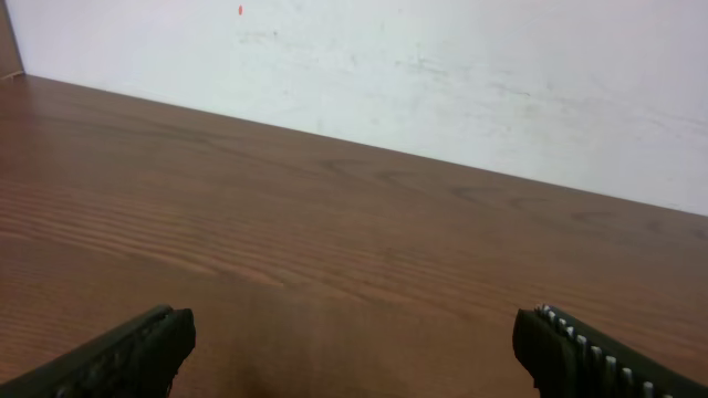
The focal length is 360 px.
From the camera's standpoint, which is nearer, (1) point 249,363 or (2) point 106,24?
(1) point 249,363

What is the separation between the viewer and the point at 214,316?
0.898 ft

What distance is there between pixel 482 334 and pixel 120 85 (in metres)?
0.640

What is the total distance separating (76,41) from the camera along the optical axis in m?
0.548

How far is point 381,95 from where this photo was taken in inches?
22.61

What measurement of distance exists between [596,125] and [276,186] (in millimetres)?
525

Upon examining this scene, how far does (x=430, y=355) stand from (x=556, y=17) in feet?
1.660

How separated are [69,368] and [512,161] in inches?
25.72

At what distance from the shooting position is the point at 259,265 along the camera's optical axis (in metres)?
0.329

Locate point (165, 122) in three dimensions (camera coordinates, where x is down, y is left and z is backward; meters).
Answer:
(-0.115, 0.284, -0.528)

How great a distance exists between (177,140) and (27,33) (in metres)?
0.315

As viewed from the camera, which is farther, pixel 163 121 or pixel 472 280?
pixel 163 121

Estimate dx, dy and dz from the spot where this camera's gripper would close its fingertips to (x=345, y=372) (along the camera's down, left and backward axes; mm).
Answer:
(91, 7, -164)

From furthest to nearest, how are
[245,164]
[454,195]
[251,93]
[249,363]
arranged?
[251,93] > [454,195] > [245,164] > [249,363]

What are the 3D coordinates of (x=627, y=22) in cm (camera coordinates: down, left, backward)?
(-25.6, -39.2, -51.4)

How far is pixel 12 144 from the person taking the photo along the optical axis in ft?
1.327

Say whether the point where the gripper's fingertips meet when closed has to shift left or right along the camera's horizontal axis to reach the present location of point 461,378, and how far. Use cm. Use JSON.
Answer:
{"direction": "right", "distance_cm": 8.1}

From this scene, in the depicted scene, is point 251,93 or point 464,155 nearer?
point 251,93

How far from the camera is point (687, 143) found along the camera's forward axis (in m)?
0.597

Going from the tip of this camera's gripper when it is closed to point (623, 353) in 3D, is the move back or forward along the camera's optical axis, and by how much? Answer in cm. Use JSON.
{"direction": "back", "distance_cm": 2.8}

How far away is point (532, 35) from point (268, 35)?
0.393 meters

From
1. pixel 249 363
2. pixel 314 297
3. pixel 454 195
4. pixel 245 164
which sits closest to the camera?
pixel 249 363

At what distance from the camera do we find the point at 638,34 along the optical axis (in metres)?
0.521

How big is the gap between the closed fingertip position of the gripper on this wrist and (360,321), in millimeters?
216

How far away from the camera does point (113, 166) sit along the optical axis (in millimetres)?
411

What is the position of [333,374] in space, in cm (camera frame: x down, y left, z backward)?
(12.5, 1.7, -25.5)

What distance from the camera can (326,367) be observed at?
25.8 centimetres
